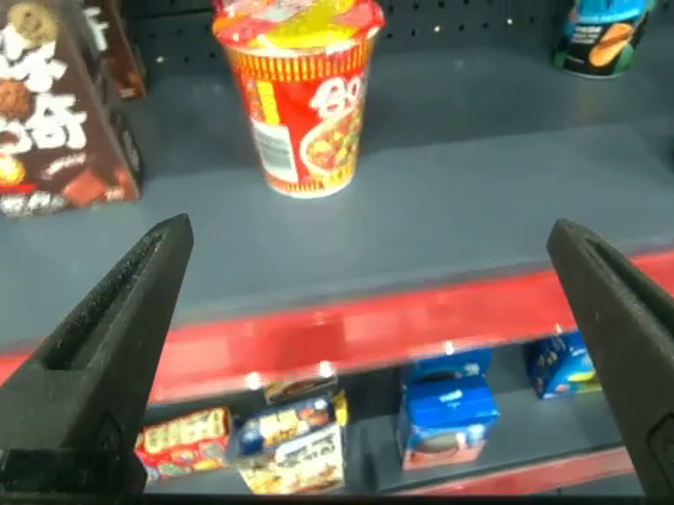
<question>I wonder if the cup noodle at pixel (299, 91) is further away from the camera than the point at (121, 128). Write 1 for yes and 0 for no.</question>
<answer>0</answer>
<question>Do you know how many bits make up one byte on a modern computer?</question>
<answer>Eight bits</answer>
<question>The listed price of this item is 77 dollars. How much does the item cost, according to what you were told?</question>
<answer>The item costs 77 dollars.</answer>
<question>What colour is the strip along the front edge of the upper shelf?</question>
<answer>The strip is red.</answer>
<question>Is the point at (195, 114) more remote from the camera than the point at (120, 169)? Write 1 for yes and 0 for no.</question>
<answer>1</answer>
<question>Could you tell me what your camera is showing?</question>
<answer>My camera shows a grey store-style shelf with a cup noodle and other packaged goods on it, and more packages on a lower shelf, seen between two dark gripper fingers.</answer>
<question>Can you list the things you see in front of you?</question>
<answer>I see a red cup noodle, brown snack boxes, a can with a blue top part, blue boxes, some colourful snack packages, shelves and two dark gripper fingers.</answer>
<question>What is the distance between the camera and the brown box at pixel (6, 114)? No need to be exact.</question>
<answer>236mm</answer>
